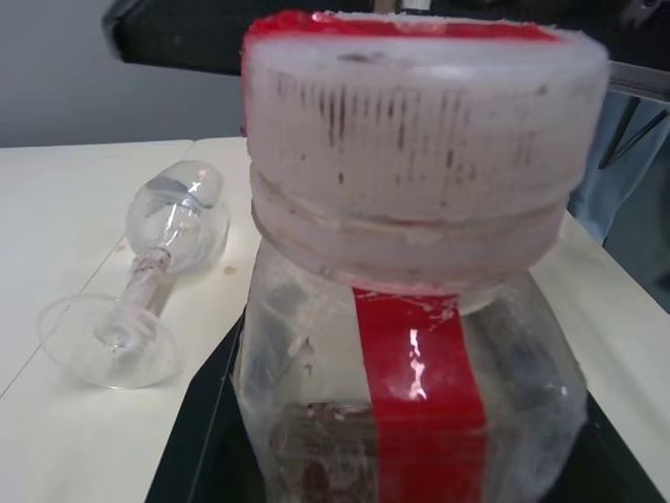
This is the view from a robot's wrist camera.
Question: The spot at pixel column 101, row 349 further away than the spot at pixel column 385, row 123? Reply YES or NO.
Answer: YES

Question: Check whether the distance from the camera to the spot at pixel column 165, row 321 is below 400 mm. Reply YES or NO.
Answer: YES

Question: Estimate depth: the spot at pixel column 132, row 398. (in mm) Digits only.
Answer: 227

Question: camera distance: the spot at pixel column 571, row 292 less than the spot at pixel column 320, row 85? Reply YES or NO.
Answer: NO

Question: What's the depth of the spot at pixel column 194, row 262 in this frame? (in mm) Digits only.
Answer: 314

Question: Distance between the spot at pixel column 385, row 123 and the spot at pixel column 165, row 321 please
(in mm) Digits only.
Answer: 248

